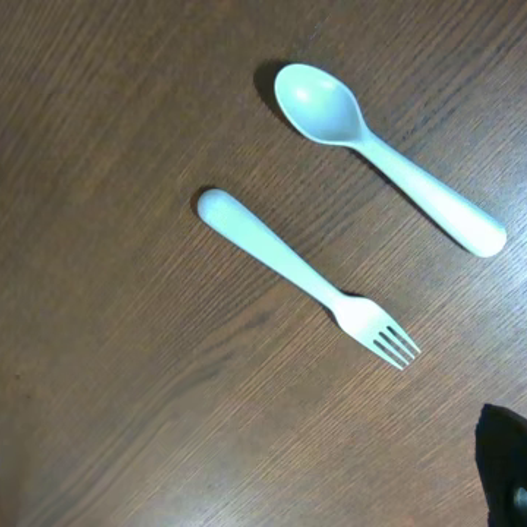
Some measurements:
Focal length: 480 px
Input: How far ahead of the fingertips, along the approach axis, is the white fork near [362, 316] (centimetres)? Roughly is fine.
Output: Around 18 cm to go.
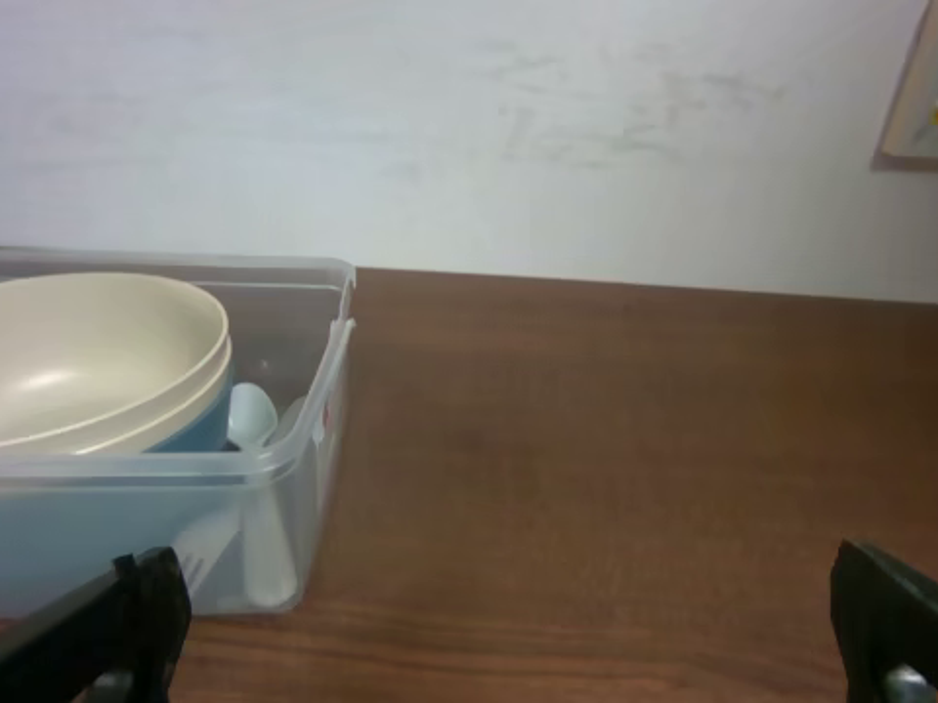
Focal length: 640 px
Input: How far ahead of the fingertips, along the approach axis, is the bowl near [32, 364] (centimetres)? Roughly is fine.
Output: Around 25 cm to go.
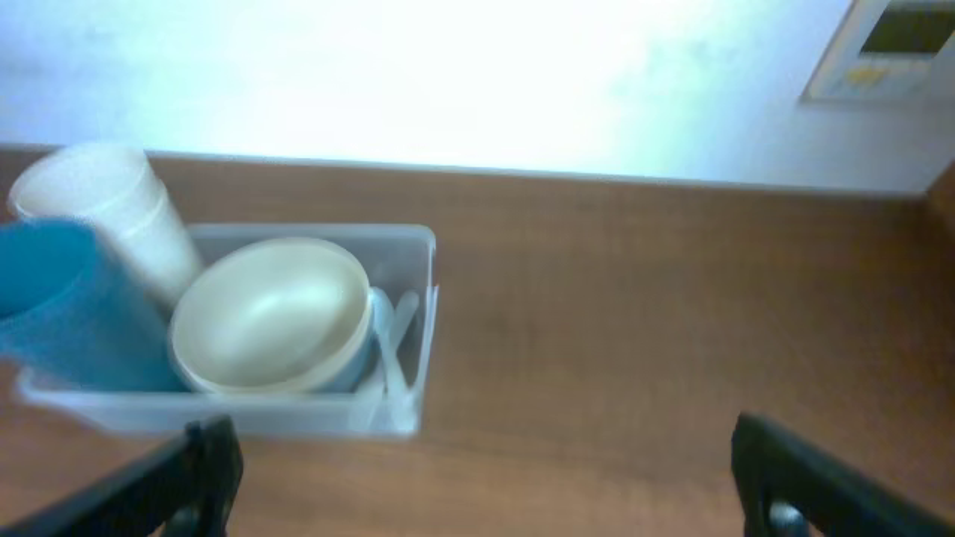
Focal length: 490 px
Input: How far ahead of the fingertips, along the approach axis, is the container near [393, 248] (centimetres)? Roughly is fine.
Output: Around 38 cm to go.
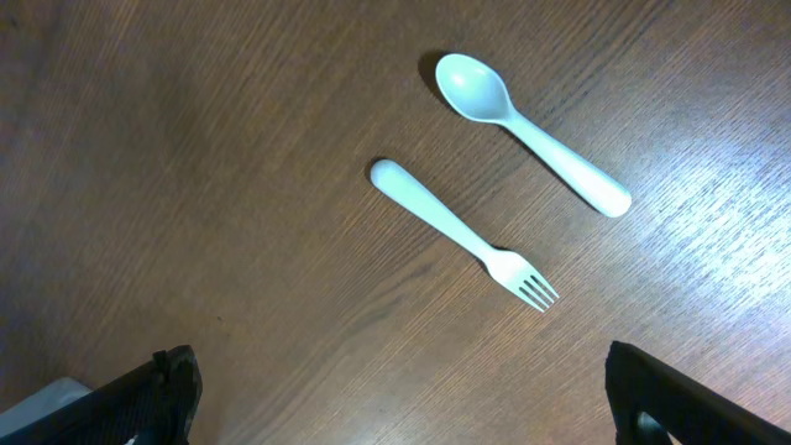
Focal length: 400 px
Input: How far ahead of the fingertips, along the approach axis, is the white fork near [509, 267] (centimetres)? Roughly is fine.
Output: Around 18 cm to go.
